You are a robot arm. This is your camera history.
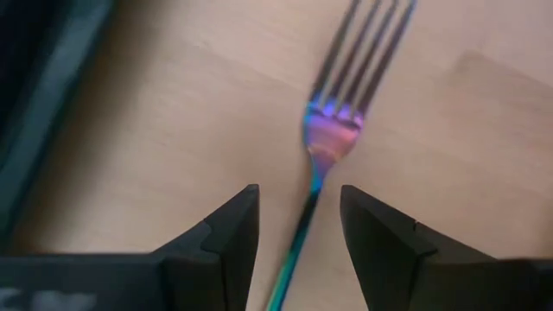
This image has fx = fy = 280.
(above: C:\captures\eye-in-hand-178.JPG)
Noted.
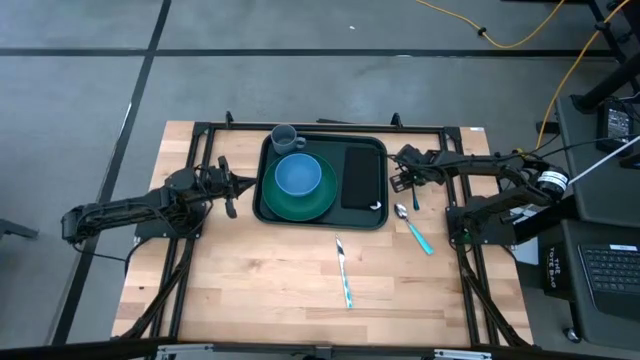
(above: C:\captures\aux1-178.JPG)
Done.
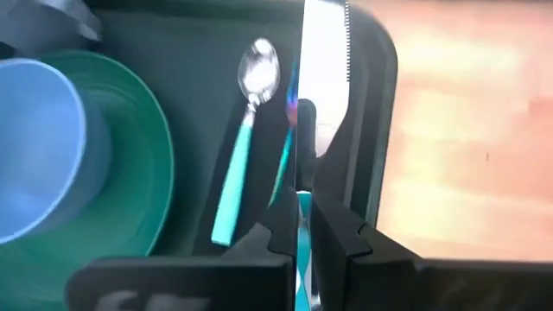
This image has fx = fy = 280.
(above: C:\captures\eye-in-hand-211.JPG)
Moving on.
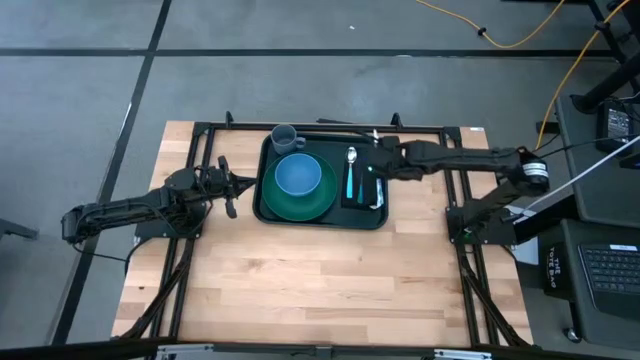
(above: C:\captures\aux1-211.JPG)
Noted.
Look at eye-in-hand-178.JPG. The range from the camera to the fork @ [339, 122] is 118 mm.
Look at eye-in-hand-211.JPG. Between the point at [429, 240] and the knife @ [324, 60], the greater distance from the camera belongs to the point at [429, 240].
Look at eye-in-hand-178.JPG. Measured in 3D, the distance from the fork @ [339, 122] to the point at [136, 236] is 95 mm.
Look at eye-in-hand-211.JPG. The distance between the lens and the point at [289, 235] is 67 mm.
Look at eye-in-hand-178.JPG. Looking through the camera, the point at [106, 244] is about 108 mm away.
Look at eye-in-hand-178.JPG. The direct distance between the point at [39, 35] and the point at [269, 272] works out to 120 mm.
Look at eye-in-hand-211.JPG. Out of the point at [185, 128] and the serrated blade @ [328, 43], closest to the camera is the serrated blade @ [328, 43].
